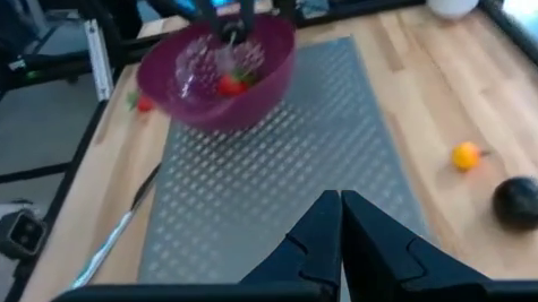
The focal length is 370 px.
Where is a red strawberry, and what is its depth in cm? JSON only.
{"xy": [229, 85], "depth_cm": 36.8}
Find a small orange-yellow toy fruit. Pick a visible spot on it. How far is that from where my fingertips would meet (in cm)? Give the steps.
Where the fingertips would meet: pixel (347, 209), depth ≈ 10.9 cm
Small orange-yellow toy fruit: pixel (466, 153), depth ≈ 43.9 cm
Forward = object depth - fingertip depth = 43.9 - 10.9 = 33.0 cm
Right of the fingertips ≈ 17.3 cm
Down from the fingertips ≈ -1.1 cm
Distance = sqrt(forward^2 + right^2 + down^2) = sqrt(33.0^2 + 17.3^2 + (-1.1)^2) = 37.3 cm
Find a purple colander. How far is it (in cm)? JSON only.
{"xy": [179, 74], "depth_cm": 36.7}
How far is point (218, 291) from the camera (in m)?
0.04
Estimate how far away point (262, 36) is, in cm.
37.1
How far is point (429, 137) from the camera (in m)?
0.50
